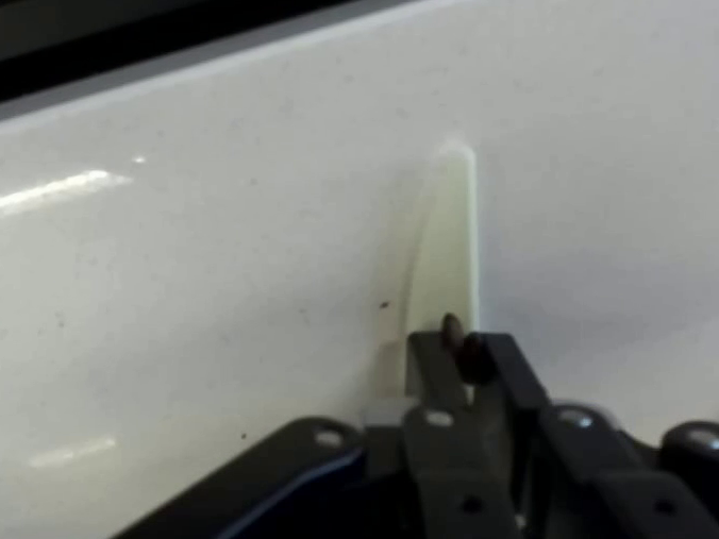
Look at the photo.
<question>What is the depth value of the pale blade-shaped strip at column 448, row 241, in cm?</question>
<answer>Looks like 16.9 centimeters.</answer>
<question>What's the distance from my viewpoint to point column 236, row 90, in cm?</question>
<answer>15.3 centimeters, roughly.</answer>
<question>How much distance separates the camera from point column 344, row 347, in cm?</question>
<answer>It's about 17.5 centimeters away.</answer>
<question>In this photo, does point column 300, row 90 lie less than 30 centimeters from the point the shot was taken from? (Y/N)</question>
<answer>Y</answer>
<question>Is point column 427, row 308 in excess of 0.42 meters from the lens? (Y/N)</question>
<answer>N</answer>
